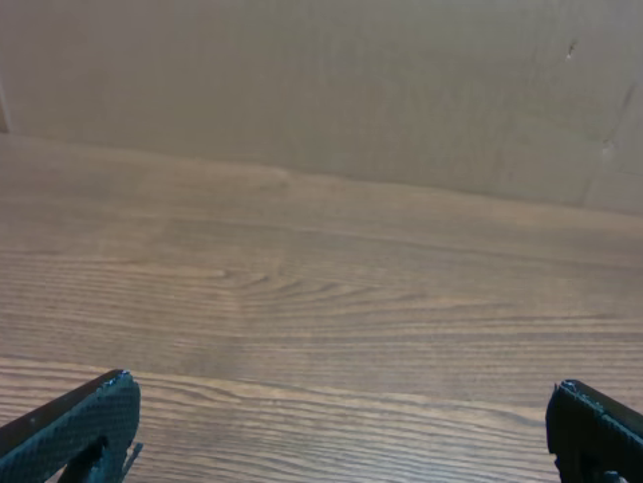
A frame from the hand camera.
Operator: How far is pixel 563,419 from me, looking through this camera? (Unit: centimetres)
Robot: Somewhere near 8.7 cm.
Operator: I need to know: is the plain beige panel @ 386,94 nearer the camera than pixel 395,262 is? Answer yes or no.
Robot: No.
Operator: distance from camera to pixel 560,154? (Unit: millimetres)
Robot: Approximately 586 mm.
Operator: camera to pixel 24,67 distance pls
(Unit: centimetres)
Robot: The camera is 56.8 cm from pixel 24,67.
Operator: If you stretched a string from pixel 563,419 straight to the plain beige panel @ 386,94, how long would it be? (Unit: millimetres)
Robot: They're about 522 mm apart.
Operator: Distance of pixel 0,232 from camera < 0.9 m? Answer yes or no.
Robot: Yes.
